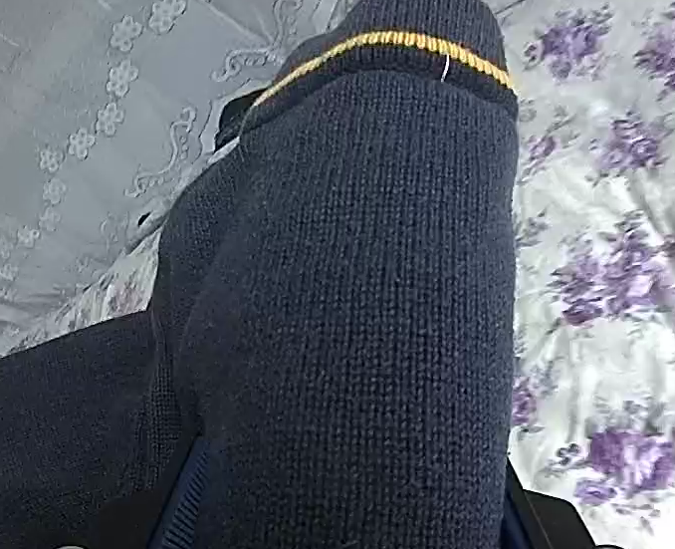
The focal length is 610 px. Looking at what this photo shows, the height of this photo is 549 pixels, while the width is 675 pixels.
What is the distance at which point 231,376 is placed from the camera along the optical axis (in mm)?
103

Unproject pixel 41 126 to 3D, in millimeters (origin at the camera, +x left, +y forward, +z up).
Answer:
(405, 753, 205)

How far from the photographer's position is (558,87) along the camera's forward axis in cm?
38.0

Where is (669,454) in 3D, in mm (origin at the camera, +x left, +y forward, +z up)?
(-130, 207, -70)

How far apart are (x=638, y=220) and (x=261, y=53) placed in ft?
1.689

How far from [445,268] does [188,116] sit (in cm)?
70.2

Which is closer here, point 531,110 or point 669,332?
point 669,332

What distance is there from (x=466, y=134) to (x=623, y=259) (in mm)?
206

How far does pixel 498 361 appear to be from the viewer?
0.100 m

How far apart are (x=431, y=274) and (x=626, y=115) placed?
298mm

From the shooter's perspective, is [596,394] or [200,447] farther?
[596,394]

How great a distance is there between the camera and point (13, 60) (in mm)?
682

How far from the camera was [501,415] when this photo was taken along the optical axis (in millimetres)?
97

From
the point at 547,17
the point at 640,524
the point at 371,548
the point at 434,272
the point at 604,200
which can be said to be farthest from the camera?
the point at 547,17

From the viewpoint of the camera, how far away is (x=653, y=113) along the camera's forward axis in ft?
1.034

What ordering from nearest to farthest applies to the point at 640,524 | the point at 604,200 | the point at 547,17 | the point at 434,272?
the point at 434,272 < the point at 640,524 < the point at 604,200 < the point at 547,17

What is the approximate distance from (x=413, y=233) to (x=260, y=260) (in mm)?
28

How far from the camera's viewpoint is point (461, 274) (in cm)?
10.2

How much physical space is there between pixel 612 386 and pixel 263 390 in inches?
7.89

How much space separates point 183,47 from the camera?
678 mm

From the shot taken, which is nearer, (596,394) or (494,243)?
(494,243)

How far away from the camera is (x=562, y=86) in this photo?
14.87 inches

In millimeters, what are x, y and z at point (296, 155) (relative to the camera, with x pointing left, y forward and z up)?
(8, 121, 24)
